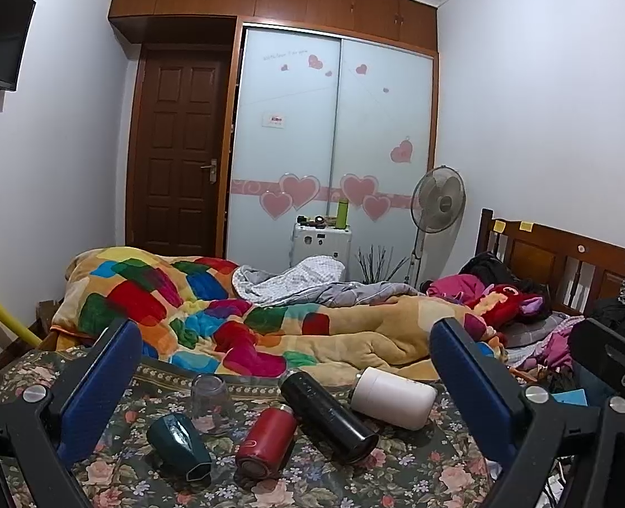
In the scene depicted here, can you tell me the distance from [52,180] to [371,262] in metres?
2.232

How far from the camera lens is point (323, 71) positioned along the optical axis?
7.206ft

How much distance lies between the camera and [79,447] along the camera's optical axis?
0.216 ft

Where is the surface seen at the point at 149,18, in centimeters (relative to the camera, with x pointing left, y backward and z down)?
(117.5, -187.0, -170.8)

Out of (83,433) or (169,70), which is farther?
(169,70)

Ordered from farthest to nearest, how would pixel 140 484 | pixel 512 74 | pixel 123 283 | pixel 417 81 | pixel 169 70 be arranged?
pixel 169 70 → pixel 417 81 → pixel 512 74 → pixel 123 283 → pixel 140 484

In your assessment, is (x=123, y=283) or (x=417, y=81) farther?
(x=417, y=81)

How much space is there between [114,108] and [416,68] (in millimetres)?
2471

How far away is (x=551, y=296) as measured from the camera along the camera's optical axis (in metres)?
1.278

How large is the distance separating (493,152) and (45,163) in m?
2.587

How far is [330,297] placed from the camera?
1115 mm

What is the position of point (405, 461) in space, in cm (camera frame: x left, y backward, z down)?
(-14.9, -45.5, 32.7)

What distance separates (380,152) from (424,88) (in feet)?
2.138

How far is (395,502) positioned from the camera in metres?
0.377

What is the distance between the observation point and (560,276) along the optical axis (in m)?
1.237

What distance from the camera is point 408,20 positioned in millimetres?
2178

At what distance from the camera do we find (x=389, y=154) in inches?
95.36

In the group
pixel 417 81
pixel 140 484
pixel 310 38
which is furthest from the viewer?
pixel 417 81

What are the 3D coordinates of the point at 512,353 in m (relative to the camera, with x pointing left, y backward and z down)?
(-0.766, -1.118, 0.394)

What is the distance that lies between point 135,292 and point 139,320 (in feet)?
0.361

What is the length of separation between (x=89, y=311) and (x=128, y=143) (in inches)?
91.41

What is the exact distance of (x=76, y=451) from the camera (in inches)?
2.53

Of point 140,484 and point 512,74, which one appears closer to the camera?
point 140,484
